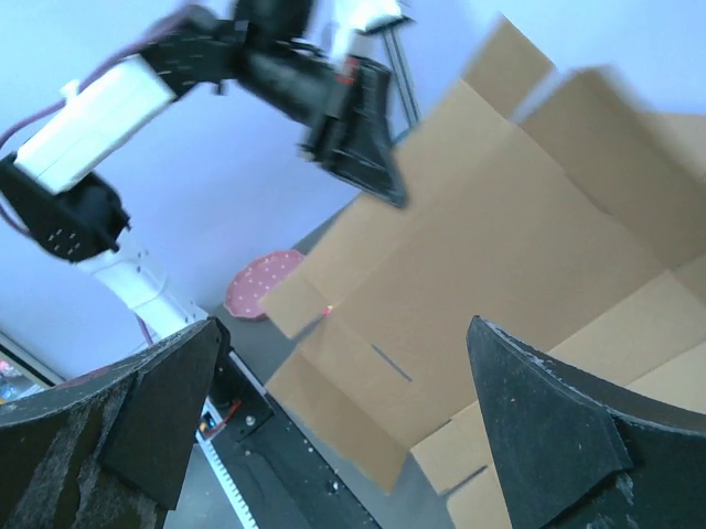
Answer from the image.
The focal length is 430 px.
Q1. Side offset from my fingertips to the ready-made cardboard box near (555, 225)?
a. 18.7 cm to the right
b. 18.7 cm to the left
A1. a.

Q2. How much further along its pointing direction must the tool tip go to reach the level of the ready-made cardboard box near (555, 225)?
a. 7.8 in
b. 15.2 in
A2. a.

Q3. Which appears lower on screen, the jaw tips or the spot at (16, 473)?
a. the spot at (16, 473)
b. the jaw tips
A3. a.

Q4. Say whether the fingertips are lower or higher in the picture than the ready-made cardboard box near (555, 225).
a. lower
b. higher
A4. a.

